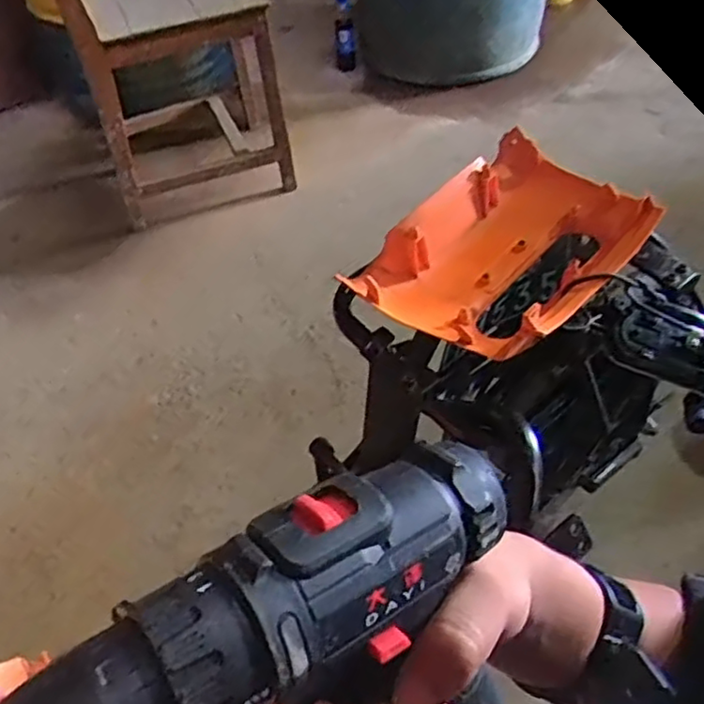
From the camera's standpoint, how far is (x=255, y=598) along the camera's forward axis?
0.200m

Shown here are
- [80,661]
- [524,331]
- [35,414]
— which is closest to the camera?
[80,661]

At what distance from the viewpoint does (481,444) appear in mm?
539

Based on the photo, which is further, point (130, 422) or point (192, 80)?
point (192, 80)

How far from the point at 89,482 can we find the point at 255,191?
0.936 metres

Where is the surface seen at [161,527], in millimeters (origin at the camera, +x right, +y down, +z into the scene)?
(-328, 303, 1180)

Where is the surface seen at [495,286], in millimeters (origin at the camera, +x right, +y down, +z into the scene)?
(126, -57, 599)

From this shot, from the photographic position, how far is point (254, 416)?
1.339 metres

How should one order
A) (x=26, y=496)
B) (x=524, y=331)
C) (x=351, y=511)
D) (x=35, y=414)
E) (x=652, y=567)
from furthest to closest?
1. (x=35, y=414)
2. (x=26, y=496)
3. (x=652, y=567)
4. (x=524, y=331)
5. (x=351, y=511)

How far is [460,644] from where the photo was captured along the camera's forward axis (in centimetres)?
24.6

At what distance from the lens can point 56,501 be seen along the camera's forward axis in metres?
1.219

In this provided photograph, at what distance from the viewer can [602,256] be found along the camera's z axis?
57.8 cm

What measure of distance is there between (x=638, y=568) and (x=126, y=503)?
2.848 ft

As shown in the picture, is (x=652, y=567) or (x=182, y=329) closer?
(x=652, y=567)

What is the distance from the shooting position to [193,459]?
48.32 inches

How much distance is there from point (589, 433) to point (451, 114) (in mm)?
1933

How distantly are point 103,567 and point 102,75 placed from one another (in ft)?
3.412

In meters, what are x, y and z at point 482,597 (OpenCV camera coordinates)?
(0.050, 0.094, 0.262)

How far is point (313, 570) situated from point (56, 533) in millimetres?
1121

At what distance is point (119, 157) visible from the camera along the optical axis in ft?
5.270

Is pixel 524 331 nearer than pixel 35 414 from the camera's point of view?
Yes

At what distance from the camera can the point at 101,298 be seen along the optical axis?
1601 millimetres

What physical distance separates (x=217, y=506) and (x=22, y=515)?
0.350 metres
